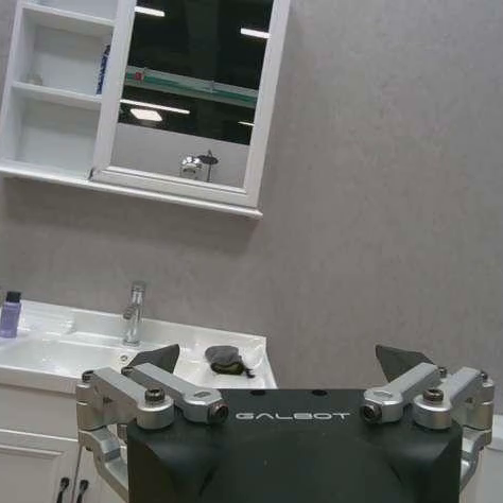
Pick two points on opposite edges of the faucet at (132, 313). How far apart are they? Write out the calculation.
Real span ≈ 18.7 cm
Edge pixels: (129, 345), (136, 281)
Span in pixels = √((136 - 129)² + (345 - 281)²) = 64 px
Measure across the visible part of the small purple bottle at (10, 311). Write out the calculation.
Real span ≈ 12.0 cm
Edge pixels: (6, 338), (14, 291)
Span in pixels = √((14 - 6)² + (338 - 291)²) = 48 px
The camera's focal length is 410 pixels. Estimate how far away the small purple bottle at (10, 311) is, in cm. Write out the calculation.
Depth = focal length × real span / span in pixels = 410 × 12.0 / 48 = 102.5 cm
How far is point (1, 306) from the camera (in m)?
1.172
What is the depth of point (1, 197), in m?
1.201
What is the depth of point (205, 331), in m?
1.229
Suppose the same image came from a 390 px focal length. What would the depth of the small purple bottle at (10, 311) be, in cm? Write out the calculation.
Depth = focal length × real span / span in pixels = 390 × 12.0 / 48 = 97.5 cm
